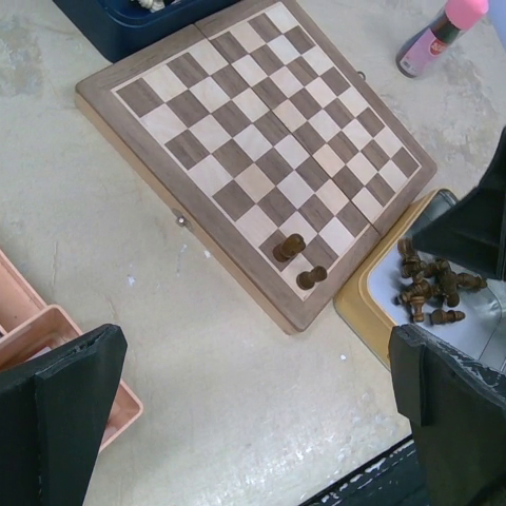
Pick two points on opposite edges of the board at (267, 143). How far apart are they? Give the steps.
Physical span ≈ 28.4 cm
Edges: (170, 36), (367, 252)
Apparent span = √((367 − 170)² + (252 − 36)²) = 292 px
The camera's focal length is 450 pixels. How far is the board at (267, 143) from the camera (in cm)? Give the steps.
Distance from the camera = focal length × physical span / apparent span = 450 × 28.4 / 292 = 43.8 cm
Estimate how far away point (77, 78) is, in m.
0.405
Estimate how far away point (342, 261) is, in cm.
44.5
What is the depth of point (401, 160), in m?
0.525
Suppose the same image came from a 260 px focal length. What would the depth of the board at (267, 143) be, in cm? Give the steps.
Distance from the camera = focal length × physical span / apparent span = 260 × 28.4 / 292 = 25.3 cm
